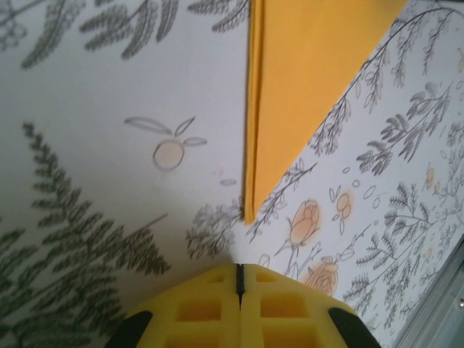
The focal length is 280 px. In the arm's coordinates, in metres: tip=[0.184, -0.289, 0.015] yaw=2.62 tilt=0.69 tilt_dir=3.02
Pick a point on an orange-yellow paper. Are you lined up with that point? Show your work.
Orange-yellow paper: pixel (309, 45)
Where the gripper would land if lowered vertically: (234, 274)
Error right in the picture ≈ 0.030 m
Error up in the picture ≈ 0.076 m
Picture right, in the arm's axes = (cos(yaw), sin(yaw)) = (cos(2.62), sin(2.62)) = (-0.867, 0.498)
Picture up, in the arm's axes = (-sin(yaw), cos(yaw)) = (-0.498, -0.867)
Move = error right × picture right + error up × picture up = 0.030 × (-0.867, 0.498) + 0.076 × (-0.498, -0.867) = (-0.064, -0.051) m
New position = tip + move = (0.184, -0.289) + (-0.064, -0.051) = (0.120, -0.340) m
Length of the move = √((-0.064)² + (-0.051)²) = 0.082 m
Lined up (within 0.02 m)? 0.082 ≥ 0.02, so no
